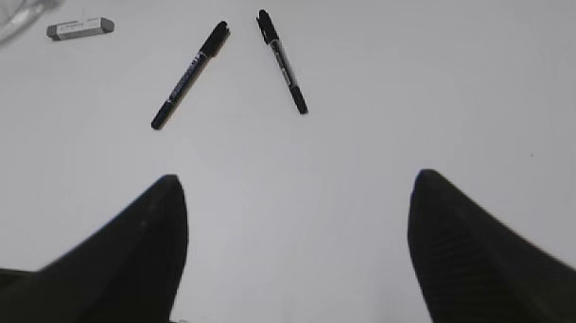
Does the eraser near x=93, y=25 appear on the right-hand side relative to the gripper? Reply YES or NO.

NO

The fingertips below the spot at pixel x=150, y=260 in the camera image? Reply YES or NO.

NO

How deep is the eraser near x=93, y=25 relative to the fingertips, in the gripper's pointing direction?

about 377 mm

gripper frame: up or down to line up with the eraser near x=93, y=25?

down

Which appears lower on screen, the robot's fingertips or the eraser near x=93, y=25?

the robot's fingertips

